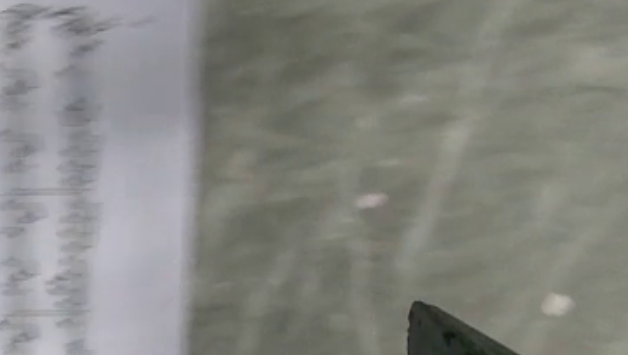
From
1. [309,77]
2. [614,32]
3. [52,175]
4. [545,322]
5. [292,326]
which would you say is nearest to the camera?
[52,175]

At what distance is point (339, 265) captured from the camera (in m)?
0.281

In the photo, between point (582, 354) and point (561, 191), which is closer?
point (561, 191)

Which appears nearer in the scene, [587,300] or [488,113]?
[488,113]

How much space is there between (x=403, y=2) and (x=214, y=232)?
102 millimetres

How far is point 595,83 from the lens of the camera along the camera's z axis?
307 millimetres

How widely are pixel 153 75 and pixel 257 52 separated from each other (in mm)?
35

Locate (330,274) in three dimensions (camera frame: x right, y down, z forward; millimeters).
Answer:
(5, 36, 281)

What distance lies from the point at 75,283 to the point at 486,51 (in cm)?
16.8

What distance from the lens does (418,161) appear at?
0.931ft

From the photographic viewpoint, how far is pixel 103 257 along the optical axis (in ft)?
0.799

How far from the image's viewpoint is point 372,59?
0.266 metres

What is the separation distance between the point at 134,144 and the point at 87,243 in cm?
3.6

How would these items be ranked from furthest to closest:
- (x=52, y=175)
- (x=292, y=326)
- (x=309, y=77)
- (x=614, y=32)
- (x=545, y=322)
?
(x=545, y=322), (x=614, y=32), (x=292, y=326), (x=309, y=77), (x=52, y=175)

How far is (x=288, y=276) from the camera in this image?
0.898 feet

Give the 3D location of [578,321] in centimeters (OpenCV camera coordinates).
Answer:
(11.4, 6.3, 33.8)

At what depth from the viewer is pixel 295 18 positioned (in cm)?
25.1

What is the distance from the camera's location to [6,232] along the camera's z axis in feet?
0.749

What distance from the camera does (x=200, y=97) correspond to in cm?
24.4

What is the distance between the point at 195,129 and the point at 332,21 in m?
0.058

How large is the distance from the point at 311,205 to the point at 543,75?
0.102 meters

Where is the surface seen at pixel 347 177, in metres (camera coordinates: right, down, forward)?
(0.011, 0.000, 0.273)

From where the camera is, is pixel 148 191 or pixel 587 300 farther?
pixel 587 300
